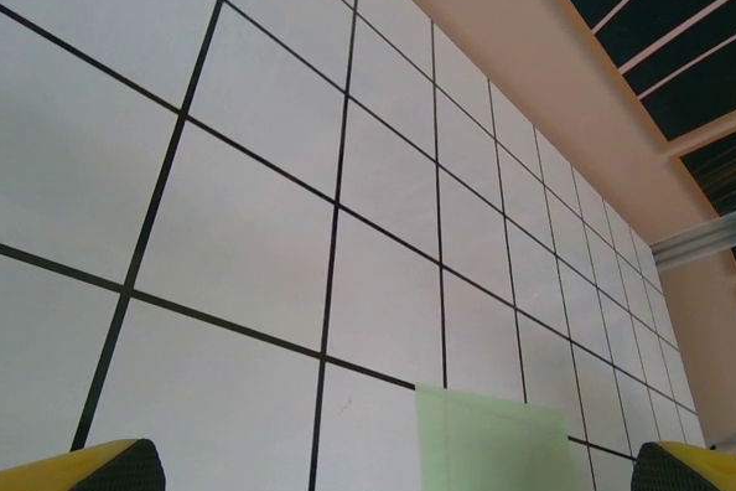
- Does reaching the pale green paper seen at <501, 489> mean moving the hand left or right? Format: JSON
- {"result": "right"}
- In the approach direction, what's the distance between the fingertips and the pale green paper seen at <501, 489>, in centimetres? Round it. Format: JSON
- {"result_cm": 16}
